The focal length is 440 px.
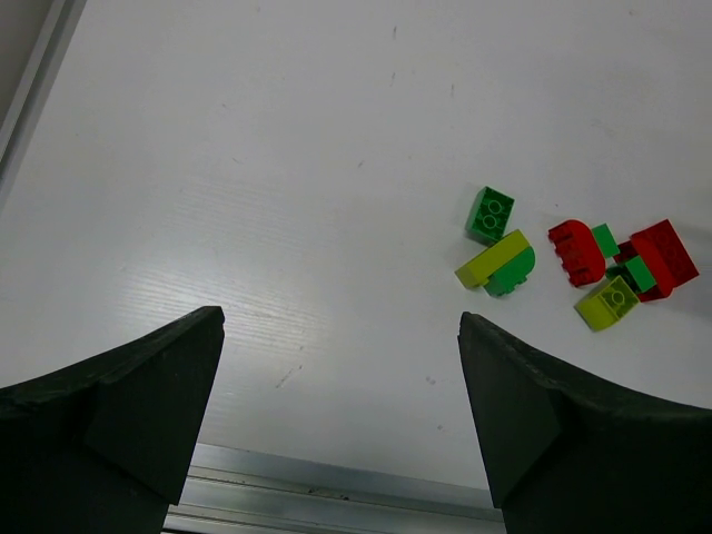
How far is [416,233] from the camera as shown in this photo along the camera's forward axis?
414 mm

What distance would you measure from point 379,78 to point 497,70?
0.132 metres

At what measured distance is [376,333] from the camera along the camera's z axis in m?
0.389

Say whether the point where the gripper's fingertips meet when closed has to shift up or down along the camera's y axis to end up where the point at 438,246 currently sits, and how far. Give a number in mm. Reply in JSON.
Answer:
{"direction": "up", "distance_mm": 40}

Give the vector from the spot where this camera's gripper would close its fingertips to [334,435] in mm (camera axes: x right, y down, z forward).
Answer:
(-12, 122, 218)

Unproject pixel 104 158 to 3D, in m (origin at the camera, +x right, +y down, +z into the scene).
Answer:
(-0.223, -0.100, 0.384)

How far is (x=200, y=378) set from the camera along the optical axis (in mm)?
131

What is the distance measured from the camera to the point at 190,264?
377 millimetres

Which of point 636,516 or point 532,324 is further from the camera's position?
point 532,324

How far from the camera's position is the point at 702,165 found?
0.481m

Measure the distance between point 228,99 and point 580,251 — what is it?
1.181 feet

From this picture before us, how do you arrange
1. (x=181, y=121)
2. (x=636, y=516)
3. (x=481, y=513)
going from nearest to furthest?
(x=636, y=516) → (x=481, y=513) → (x=181, y=121)

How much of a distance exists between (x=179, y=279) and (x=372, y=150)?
21.4 centimetres

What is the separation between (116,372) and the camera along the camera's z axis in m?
0.088

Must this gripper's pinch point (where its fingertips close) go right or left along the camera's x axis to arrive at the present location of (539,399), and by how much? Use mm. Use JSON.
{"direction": "right", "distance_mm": 41}

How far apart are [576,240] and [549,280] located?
4.6 cm

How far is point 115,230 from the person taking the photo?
0.373m

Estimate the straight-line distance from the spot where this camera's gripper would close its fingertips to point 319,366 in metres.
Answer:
0.238

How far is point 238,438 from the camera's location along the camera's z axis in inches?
14.01

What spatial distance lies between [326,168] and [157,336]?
32.2 centimetres

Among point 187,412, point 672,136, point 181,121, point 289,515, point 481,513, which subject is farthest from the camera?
point 672,136

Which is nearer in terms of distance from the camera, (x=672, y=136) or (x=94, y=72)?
(x=94, y=72)

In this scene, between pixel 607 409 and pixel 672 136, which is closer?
pixel 607 409

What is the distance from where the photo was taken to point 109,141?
1.272 feet

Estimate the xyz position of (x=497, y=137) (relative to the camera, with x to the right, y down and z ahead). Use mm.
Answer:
(146, -138, 448)

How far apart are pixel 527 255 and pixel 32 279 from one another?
16.67 inches

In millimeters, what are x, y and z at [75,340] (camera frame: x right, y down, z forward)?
(-228, 57, 352)
